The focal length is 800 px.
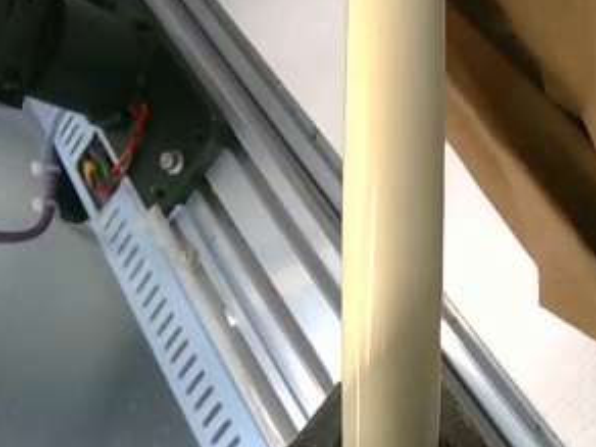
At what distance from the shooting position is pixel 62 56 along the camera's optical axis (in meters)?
0.451

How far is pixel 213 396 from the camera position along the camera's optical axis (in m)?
0.418

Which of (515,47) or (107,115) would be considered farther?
(107,115)

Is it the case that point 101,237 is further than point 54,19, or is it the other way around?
point 101,237

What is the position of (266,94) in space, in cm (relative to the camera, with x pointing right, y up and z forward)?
(-1.5, 6.7, 43.8)

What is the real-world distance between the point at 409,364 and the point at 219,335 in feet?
1.103

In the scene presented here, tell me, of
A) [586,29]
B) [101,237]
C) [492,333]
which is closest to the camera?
[586,29]

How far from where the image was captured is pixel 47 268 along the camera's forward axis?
0.554 m

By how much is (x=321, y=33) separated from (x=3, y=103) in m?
0.165

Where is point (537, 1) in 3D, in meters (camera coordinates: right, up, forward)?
(0.074, 0.069, 0.245)

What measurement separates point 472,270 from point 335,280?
0.075 meters

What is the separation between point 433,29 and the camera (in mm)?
101

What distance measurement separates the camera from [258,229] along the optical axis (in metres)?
0.420

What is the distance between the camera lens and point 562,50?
9.48 inches

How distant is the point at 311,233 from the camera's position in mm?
393

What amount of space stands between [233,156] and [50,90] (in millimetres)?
106

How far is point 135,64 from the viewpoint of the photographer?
0.481m

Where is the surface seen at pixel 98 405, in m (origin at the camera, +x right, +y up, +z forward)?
(-0.117, -0.108, 0.488)

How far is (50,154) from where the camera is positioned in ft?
1.890

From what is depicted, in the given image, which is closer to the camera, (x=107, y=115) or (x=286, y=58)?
(x=286, y=58)

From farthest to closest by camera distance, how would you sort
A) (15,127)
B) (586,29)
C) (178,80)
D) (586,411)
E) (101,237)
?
1. (15,127)
2. (101,237)
3. (178,80)
4. (586,411)
5. (586,29)

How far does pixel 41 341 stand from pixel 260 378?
0.681ft

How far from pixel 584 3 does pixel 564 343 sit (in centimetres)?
12.7
